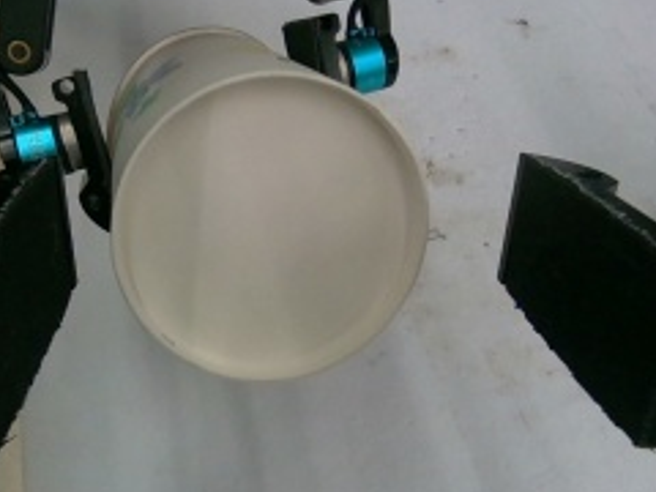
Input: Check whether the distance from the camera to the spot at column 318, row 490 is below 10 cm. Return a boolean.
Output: false
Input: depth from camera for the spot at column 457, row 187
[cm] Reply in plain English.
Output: Approximately 26.0 cm.
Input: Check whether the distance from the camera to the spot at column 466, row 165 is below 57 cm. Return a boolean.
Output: true
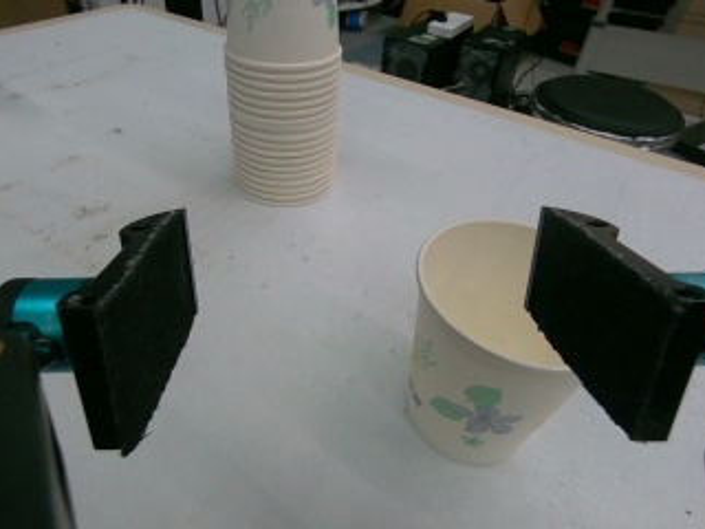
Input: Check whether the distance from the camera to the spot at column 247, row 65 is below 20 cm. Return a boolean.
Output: false
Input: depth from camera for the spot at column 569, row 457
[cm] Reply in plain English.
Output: Approximately 20.7 cm.
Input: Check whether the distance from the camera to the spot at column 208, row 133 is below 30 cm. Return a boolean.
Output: false
